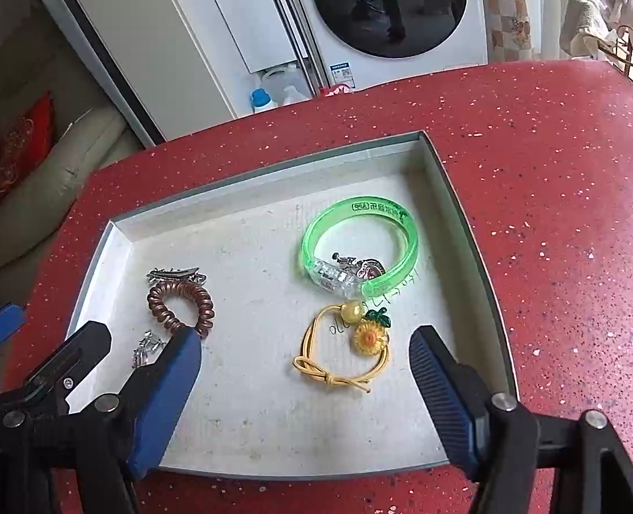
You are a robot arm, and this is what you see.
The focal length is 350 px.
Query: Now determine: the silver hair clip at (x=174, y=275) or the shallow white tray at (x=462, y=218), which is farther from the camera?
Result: The silver hair clip.
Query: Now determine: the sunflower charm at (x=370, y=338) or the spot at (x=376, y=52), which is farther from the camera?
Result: The spot at (x=376, y=52).
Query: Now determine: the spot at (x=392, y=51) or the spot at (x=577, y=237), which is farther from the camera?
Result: The spot at (x=392, y=51).
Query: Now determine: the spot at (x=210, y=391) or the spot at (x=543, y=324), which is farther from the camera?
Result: The spot at (x=210, y=391).
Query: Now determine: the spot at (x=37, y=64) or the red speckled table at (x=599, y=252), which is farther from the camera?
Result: The spot at (x=37, y=64).
